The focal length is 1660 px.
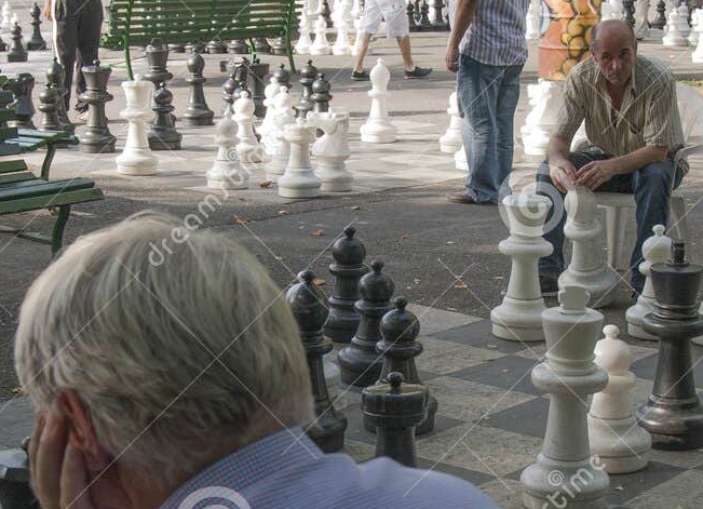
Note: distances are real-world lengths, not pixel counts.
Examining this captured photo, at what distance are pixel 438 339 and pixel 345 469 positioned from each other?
497 centimetres

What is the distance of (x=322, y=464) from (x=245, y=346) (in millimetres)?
144

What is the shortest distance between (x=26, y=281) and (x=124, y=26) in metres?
6.23

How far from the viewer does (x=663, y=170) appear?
710 cm

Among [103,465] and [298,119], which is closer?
[103,465]

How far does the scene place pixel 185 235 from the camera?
165cm

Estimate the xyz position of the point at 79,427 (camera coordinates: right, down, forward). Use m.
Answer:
(-0.27, 0.17, 1.65)

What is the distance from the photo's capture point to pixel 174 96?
1377cm

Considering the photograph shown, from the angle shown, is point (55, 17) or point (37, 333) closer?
point (37, 333)

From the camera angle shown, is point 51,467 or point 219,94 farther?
point 219,94

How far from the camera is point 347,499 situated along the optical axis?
1.58 meters

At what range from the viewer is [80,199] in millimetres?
7579

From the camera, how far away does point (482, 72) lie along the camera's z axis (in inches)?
346

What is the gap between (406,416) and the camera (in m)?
4.23

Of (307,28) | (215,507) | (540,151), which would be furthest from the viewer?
(307,28)

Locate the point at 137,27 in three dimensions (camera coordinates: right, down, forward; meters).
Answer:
(-1.73, -1.83, 13.70)

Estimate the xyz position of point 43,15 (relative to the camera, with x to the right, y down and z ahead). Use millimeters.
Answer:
(-3769, -2909, 20764)

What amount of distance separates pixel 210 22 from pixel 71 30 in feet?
6.79

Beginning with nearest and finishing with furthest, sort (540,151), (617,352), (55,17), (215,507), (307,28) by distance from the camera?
(215,507) → (617,352) → (540,151) → (55,17) → (307,28)

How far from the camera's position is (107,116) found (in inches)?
500

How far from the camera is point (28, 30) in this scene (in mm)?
20005

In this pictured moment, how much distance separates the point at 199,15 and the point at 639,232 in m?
7.40

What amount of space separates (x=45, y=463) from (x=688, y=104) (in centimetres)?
694
